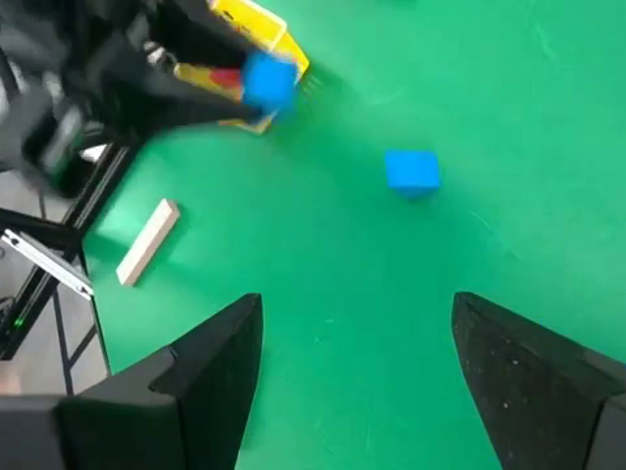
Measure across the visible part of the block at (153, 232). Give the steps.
True size ≈ 12.7 cm
Opposite edges: (120, 283), (174, 202)
Size in the image = √((174 − 120)² + (283 − 202)²) = 97 px
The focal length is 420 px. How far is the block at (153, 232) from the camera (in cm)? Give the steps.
Distance from the camera = focal length × true size ÷ size in the image = 420 × 12.7 ÷ 97 = 55.0 cm
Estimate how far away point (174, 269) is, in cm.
50.4
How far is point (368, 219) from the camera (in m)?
0.348
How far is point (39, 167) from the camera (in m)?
0.197
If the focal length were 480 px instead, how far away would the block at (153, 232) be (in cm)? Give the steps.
Distance from the camera = focal length × true size ÷ size in the image = 480 × 12.7 ÷ 97 = 62.8 cm
